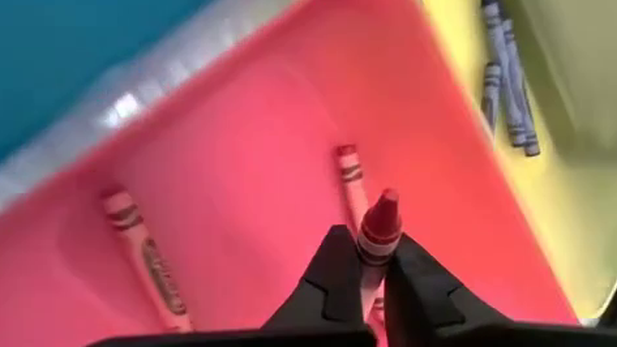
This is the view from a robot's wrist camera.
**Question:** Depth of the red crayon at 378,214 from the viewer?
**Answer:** 8.7 cm

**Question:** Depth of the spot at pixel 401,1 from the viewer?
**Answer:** 11.8 cm

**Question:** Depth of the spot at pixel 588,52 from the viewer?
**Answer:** 21.0 cm

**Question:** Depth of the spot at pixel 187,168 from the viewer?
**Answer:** 14.7 cm

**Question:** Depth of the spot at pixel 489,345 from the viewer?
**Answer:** 4.5 cm

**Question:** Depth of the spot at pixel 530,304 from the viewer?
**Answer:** 16.7 cm

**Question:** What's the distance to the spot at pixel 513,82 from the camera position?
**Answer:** 22.2 cm

